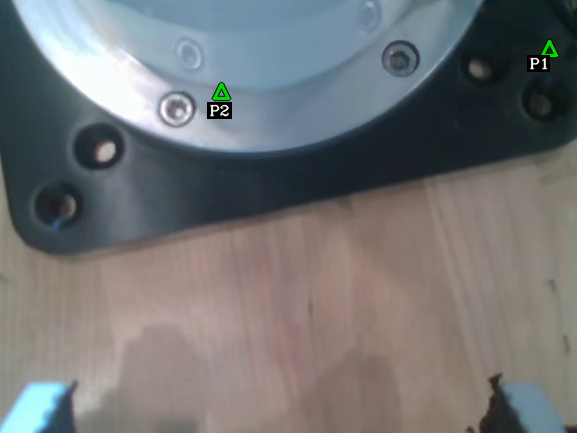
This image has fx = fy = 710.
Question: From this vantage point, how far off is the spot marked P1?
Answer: 16.7 cm

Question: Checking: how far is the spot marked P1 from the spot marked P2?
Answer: 8.0 cm

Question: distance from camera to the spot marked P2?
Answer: 14.3 cm

